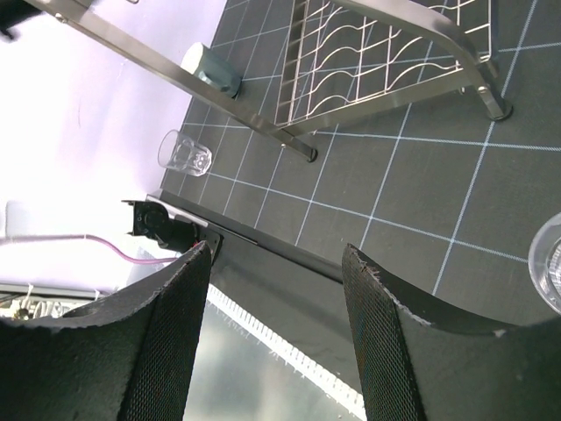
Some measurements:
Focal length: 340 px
Q1. Could you estimate how far point (430, 317) is from the camera, in cm? Return JSON.
A1. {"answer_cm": 7.4}

Q2. Please identify which of point (244, 85) and point (429, 310) is nearest the camera. Return JSON.
A2. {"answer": "point (429, 310)"}

Q3. Tell me if point (222, 383) is nearer to the camera than 100 cm. Return JSON.
A3. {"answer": true}

Q4. Could you estimate how far point (243, 387) is from the camera, in cm? Return JSON.
A4. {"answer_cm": 51.5}

Q5. Measure how far point (294, 89) and point (243, 387) are from each other. [cm] Return JSON.
A5. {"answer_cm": 46.0}

